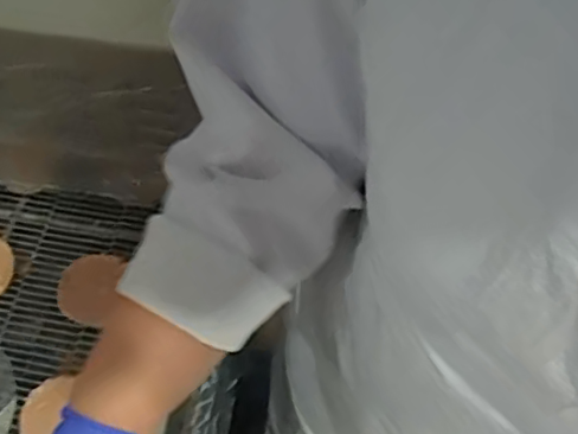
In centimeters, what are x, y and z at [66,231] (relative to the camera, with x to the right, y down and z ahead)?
(-20.3, 1.3, 60.5)

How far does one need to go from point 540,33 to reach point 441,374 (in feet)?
0.511

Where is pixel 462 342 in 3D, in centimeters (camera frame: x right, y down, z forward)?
(6.3, 4.6, 25.2)

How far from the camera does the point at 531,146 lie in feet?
0.633

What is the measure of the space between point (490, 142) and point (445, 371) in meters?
0.113

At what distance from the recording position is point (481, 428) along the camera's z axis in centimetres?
29.4

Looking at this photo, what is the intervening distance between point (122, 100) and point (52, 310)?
0.200m

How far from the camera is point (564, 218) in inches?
7.42

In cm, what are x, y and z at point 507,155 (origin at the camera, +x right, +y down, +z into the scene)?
(6.3, -1.8, 20.1)

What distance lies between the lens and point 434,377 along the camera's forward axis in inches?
11.78

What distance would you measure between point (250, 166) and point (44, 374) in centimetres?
27.8

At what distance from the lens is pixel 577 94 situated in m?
0.177

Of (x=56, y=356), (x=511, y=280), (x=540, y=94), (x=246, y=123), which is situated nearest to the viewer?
(x=540, y=94)

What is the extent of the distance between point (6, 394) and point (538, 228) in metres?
0.452

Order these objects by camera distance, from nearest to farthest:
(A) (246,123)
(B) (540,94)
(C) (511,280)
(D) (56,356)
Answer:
(B) (540,94)
(C) (511,280)
(A) (246,123)
(D) (56,356)

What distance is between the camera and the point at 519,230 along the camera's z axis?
20.4 centimetres

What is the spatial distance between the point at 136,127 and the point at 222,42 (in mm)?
178

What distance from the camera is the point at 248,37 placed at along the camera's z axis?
13.32 inches

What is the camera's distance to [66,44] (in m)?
0.428

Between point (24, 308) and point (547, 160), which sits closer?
point (547, 160)

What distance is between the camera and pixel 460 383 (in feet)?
0.914

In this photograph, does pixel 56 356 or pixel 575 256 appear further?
pixel 56 356

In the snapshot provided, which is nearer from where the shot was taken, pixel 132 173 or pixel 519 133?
pixel 519 133
